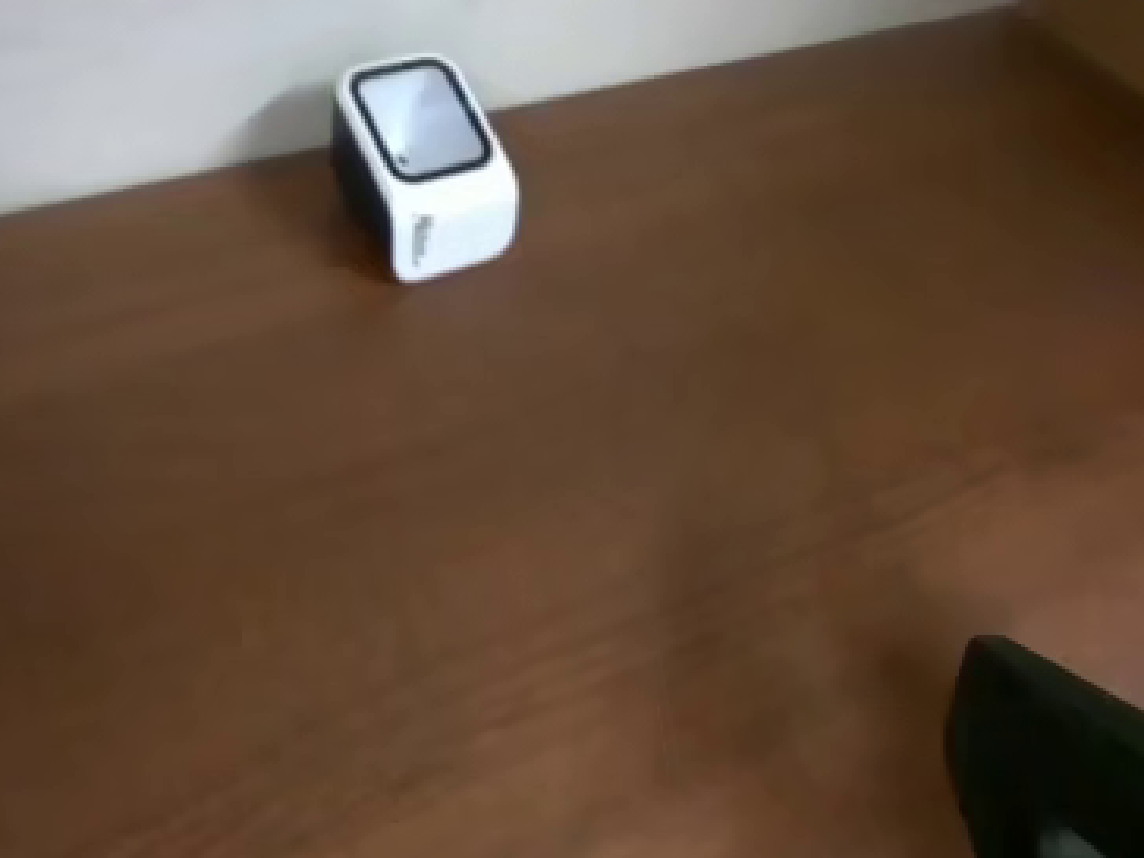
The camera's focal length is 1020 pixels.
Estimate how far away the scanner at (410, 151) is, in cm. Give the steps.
True size ~ 13.9 cm
Edge pixels: (367, 65), (467, 265)
Size in the image = sqrt((467 - 367)**2 + (265 - 65)**2) = 224 px
Depth = focal length * true size / size in the image = 1020 * 13.9 / 224 = 63.3 cm
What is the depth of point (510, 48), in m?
0.750
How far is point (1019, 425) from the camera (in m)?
0.642
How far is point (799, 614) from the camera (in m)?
0.530
